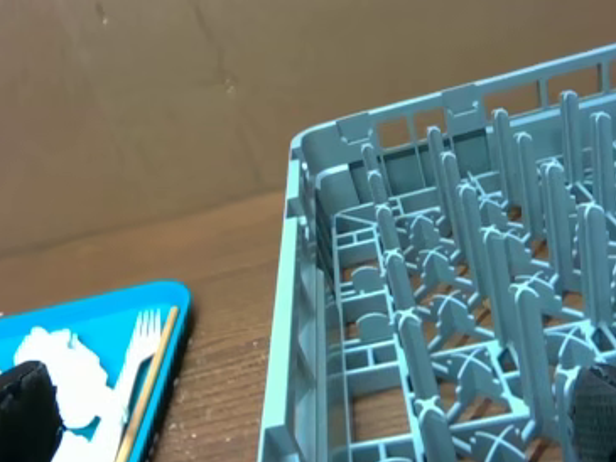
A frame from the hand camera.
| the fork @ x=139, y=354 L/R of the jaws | left |
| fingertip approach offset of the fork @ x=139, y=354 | 25.7 centimetres |
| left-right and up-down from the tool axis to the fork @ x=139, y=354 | left: 13.6 centimetres, then down: 21.7 centimetres |
